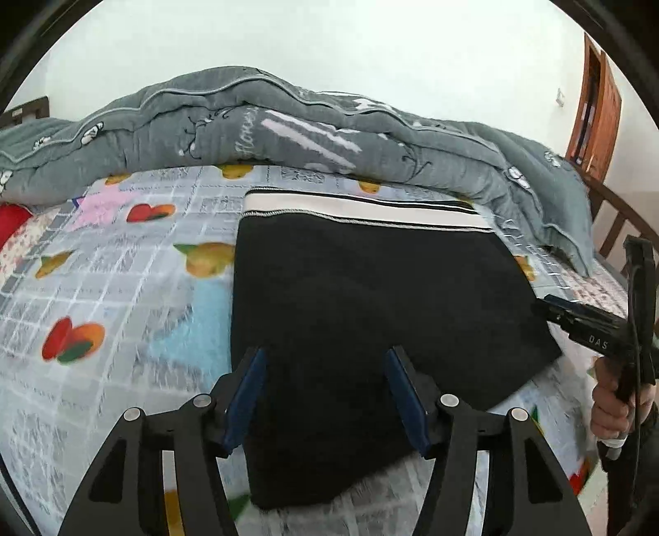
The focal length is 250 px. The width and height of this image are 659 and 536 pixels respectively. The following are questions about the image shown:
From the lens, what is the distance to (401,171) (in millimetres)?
430

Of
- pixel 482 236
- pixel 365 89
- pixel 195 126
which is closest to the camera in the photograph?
pixel 482 236

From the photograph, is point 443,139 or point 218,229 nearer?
point 218,229

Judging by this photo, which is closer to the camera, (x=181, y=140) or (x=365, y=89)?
(x=181, y=140)

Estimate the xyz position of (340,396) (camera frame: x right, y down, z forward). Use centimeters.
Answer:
(0.9, 6.5, 13.8)

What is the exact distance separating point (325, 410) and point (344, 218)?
0.624 feet

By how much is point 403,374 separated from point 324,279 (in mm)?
119

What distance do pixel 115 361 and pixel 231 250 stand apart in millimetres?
163

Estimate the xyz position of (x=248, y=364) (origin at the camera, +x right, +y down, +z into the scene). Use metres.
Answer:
(-0.031, 0.032, 0.097)

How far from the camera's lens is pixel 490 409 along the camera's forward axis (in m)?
0.15

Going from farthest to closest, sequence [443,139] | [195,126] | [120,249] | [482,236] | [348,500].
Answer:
1. [443,139]
2. [195,126]
3. [482,236]
4. [120,249]
5. [348,500]

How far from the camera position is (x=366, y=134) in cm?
39.7

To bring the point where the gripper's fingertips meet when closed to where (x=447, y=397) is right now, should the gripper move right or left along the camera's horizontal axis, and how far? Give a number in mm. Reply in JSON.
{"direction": "right", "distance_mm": 42}

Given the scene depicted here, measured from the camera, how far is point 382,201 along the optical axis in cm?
28.8

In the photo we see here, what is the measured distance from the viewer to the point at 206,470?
4.5 cm

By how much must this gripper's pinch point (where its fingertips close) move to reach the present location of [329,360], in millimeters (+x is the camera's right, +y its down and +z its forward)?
(3, 12, 23)

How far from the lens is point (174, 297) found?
0.19m

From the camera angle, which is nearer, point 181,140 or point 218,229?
point 218,229

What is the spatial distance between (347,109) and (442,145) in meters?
0.20

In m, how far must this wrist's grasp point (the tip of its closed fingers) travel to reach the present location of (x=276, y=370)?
0.04

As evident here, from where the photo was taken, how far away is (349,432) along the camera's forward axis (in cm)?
12.5

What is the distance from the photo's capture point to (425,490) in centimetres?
10.7

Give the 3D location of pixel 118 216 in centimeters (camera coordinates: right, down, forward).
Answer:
(-31.5, -10.6, 27.9)

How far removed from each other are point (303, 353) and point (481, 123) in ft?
2.85

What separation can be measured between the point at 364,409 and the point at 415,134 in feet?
1.59

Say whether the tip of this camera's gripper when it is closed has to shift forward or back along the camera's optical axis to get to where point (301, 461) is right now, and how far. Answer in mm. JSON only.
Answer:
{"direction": "back", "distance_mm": 20}

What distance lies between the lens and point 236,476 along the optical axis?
104mm
